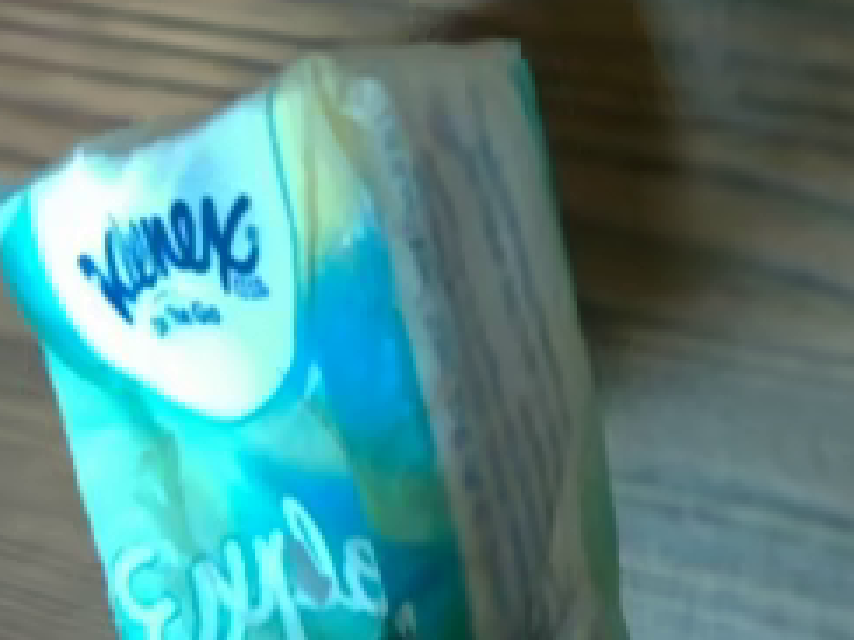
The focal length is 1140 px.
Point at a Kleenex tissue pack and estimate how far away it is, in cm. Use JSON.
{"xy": [285, 264], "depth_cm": 8.3}
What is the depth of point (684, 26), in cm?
12.9
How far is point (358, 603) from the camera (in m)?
0.088
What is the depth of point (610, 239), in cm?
13.8
